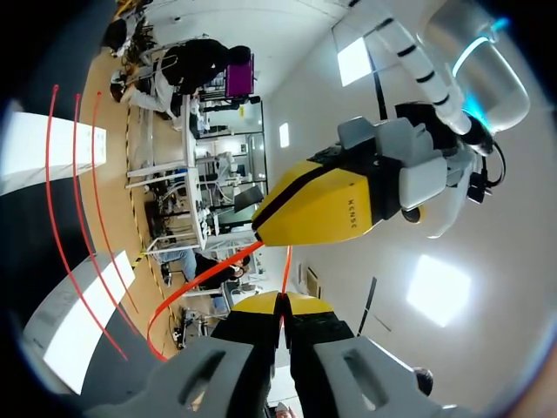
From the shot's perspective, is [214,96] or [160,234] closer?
[160,234]

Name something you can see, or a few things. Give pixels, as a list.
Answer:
- red strap (204, 279)

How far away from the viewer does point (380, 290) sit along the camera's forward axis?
1923 millimetres

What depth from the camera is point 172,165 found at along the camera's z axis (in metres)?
1.48

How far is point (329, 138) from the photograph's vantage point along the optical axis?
262.8 cm

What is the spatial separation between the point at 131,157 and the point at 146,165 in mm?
394

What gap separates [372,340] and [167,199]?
378.0 cm

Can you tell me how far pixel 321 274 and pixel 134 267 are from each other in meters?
3.22

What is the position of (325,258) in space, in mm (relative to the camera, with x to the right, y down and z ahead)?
(788, 846, 3319)

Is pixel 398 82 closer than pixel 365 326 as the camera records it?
Yes

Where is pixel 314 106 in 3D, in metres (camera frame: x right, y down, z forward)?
(0.558, -1.884, 2.829)

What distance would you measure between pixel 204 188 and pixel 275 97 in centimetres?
365.6

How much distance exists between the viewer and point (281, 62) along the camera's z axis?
9.287ft

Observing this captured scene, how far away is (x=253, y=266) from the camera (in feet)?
15.63

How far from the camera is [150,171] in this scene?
142.0cm

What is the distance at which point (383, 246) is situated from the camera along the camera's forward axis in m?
1.86

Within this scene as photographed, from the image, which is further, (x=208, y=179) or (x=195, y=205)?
(x=208, y=179)

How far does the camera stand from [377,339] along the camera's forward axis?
192.2cm
